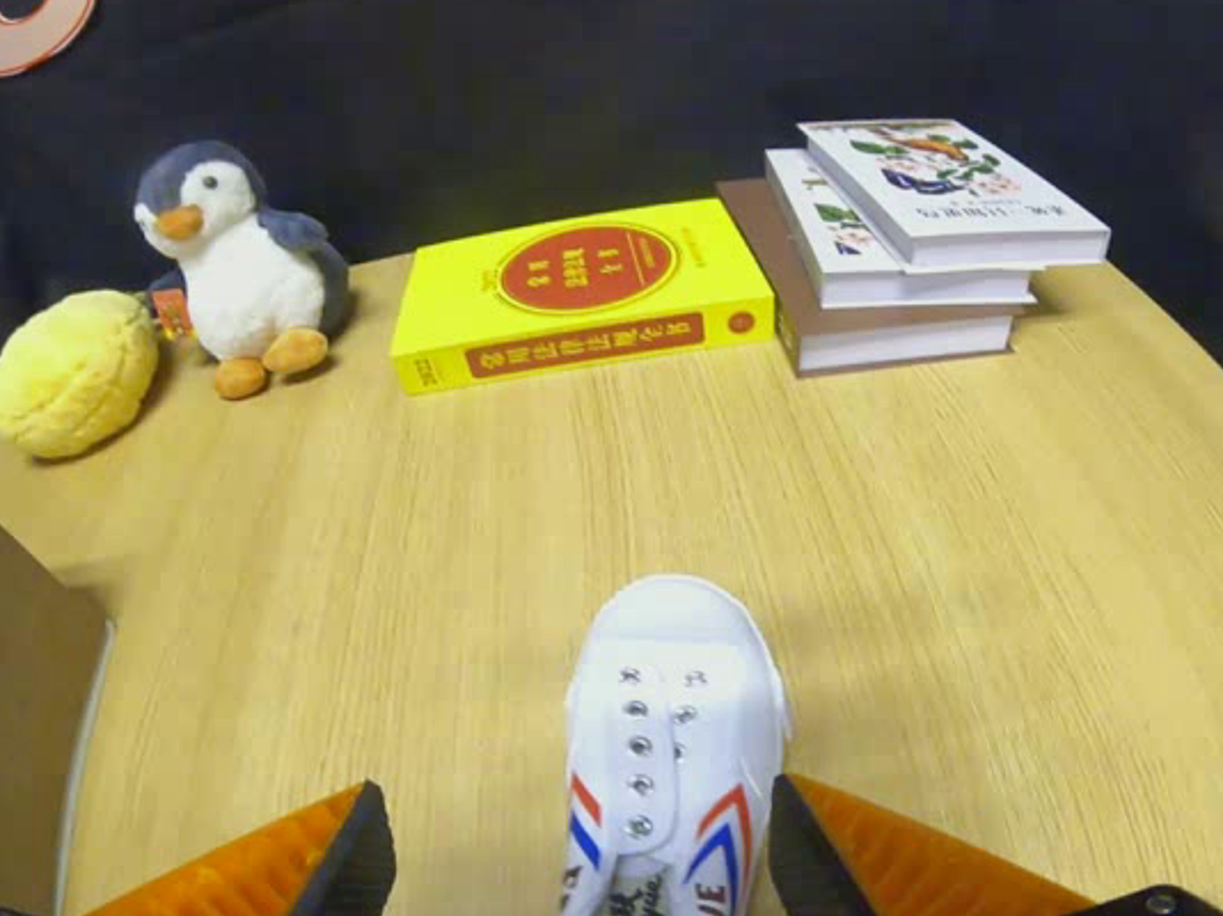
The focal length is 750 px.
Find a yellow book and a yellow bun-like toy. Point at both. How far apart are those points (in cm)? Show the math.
Yellow book: at (630, 282), depth ~ 51.1 cm
Yellow bun-like toy: at (72, 374), depth ~ 51.0 cm
Difference in the image plane ~ 45.1 cm
Depth difference = 51.1 - 51.0 = 0.1 cm
Straight-line distance = sqrt(difference in the image plane**2 + depth difference**2) = sqrt(45.1**2 + 0.1**2) = 45.1 cm
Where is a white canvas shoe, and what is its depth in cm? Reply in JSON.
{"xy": [672, 695], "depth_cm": 25.7}
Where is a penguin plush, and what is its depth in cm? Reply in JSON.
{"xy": [264, 275], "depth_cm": 52.5}
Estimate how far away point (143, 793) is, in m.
0.321
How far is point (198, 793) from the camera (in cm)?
31.9
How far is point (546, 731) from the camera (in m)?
0.321
